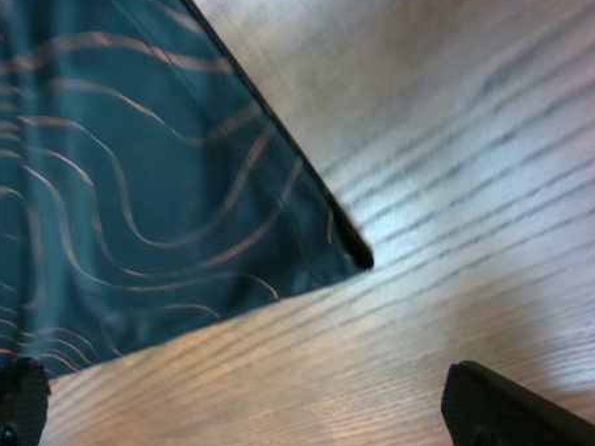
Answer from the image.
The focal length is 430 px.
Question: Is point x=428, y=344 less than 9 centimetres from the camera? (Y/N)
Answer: N

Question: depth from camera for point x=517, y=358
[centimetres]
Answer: approximately 20.2 centimetres

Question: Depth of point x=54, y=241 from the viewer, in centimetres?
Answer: approximately 18.9 centimetres

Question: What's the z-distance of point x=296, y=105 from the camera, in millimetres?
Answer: approximately 144 millimetres

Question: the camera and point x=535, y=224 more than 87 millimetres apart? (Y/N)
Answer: Y

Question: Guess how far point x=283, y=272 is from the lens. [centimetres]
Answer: approximately 18.2 centimetres

